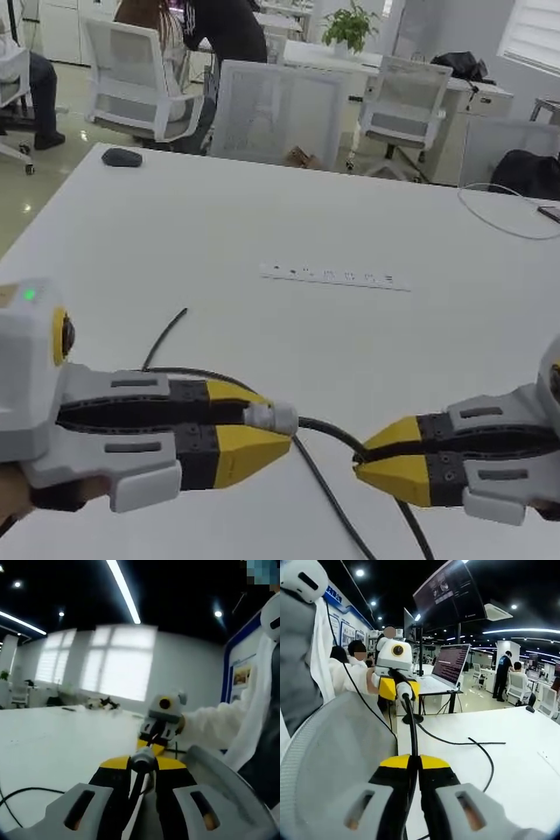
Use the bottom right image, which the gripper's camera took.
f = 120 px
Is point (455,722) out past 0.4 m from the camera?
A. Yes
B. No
A

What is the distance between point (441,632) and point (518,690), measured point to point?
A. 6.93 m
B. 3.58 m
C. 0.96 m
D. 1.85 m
B

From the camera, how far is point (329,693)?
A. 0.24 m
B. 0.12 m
A

